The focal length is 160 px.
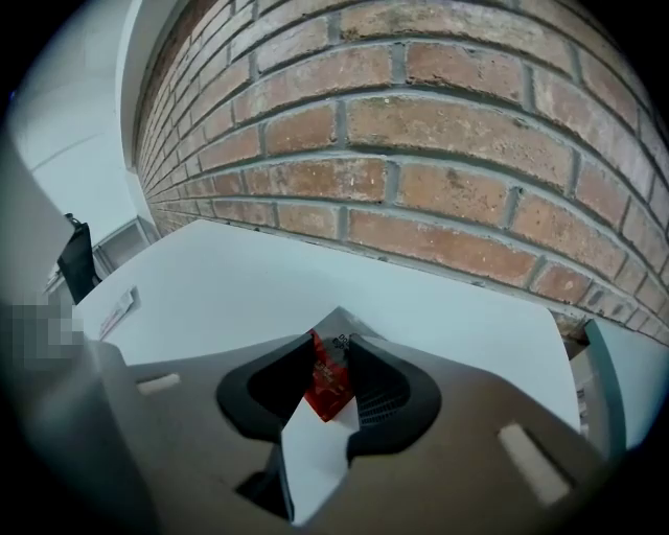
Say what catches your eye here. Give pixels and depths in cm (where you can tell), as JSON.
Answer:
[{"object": "small red foil packet", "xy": [326, 385], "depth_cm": 9.7}, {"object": "red brick wall", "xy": [471, 125]}]

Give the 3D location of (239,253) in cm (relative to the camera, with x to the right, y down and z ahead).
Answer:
(-14.9, -1.7, 22.7)

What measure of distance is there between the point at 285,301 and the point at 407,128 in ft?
0.654

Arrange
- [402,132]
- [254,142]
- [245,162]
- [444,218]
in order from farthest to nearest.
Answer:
[245,162] → [254,142] → [444,218] → [402,132]

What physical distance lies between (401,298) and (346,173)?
0.472 feet

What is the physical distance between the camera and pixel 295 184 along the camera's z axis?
7.71 inches

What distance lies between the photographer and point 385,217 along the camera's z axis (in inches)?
6.59

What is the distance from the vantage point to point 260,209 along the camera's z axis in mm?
255

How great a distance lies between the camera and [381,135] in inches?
4.75

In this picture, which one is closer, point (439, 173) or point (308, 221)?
point (439, 173)

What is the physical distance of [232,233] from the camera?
29.0 centimetres

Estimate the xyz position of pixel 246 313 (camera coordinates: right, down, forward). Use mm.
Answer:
(-85, 48, 137)

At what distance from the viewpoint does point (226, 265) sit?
20.1 centimetres

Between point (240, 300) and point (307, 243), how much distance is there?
127 mm

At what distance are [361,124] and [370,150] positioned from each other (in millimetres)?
28

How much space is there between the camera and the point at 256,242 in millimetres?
250

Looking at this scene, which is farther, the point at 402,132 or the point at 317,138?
the point at 317,138

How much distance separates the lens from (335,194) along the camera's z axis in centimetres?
17.9
